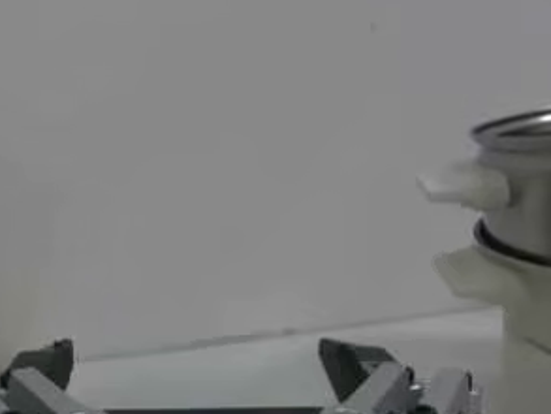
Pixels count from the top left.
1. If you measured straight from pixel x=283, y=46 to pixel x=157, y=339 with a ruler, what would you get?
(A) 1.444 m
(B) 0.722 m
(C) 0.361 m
C
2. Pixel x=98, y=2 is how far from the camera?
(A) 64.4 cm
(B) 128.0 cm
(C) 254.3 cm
A
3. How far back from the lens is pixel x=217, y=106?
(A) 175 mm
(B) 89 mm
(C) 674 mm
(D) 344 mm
C
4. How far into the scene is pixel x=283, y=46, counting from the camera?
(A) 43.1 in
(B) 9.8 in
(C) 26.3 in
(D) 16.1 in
C
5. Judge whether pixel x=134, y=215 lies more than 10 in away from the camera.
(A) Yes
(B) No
A
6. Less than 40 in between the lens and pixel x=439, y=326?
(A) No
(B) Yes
B
